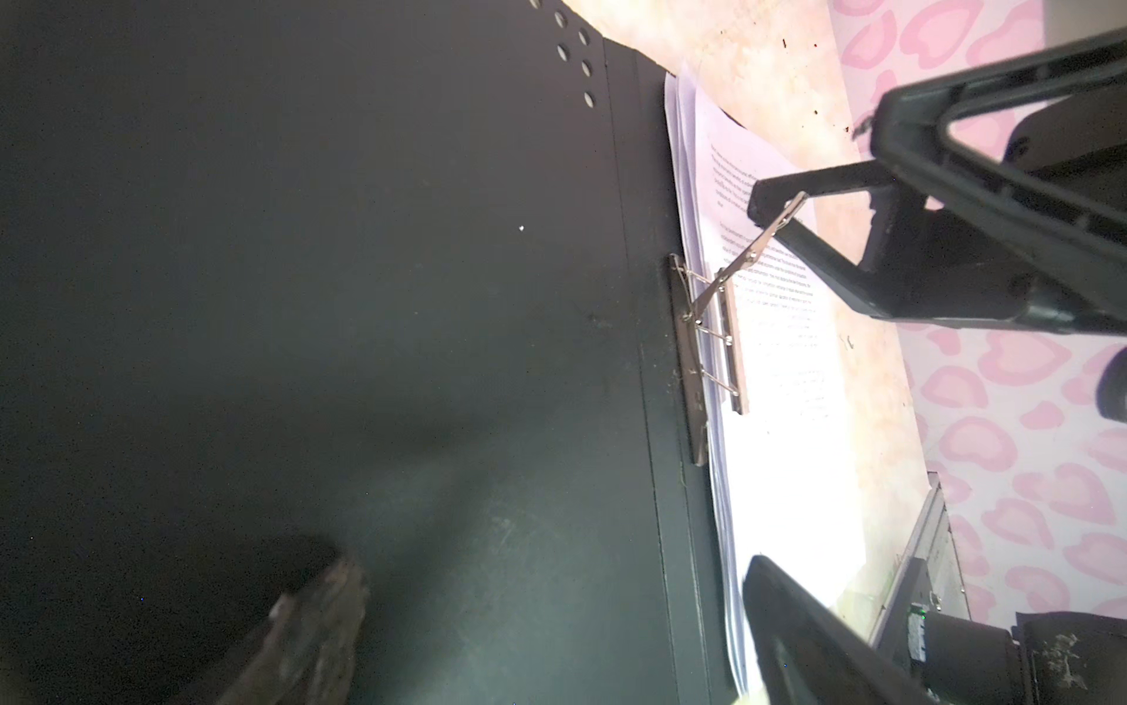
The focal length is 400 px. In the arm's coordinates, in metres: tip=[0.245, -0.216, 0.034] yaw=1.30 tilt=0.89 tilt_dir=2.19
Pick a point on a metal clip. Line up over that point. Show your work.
Metal clip: pixel (691, 376)
Going straight down, the gripper lands at: (480, 549)
Error right in the image: about 0.114 m
Error up in the image: about 0.058 m
Image right, in the arm's axes = (cos(yaw), sin(yaw)) = (cos(1.30), sin(1.30)) = (0.267, 0.964)
Image up, in the arm's axes = (-sin(yaw), cos(yaw)) = (-0.964, 0.267)
Move = error right * image right + error up * image up = 0.114 * (0.267, 0.964) + 0.058 * (-0.964, 0.267) = (-0.025, 0.125) m
Goal = tip + move = (0.245, -0.216) + (-0.025, 0.125) = (0.220, -0.091) m
Distance to move = sqrt((-0.025)^2 + 0.125^2) = 0.127 m
Lined up already (within 0.02 m)? 0.127 >= 0.02, so no
